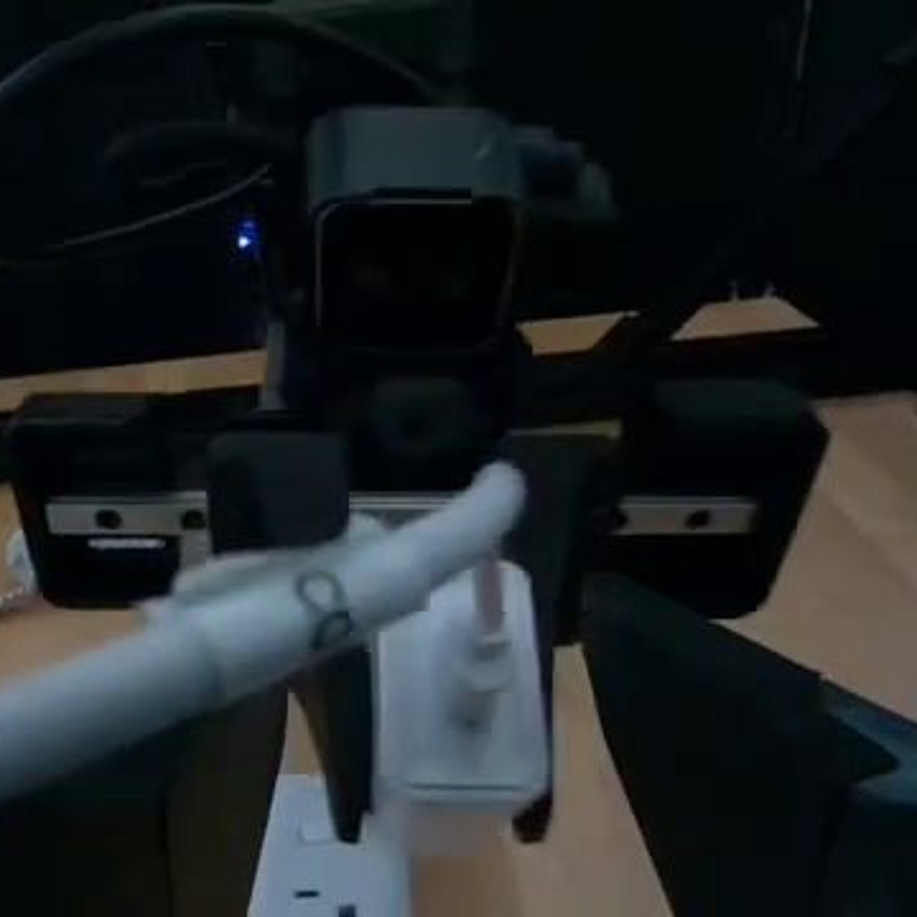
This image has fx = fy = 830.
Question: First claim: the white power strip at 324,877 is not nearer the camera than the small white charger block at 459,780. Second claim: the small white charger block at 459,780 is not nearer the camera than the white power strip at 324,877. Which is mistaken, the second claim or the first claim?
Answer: the second claim

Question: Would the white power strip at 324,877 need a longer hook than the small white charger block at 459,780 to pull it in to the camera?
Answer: yes

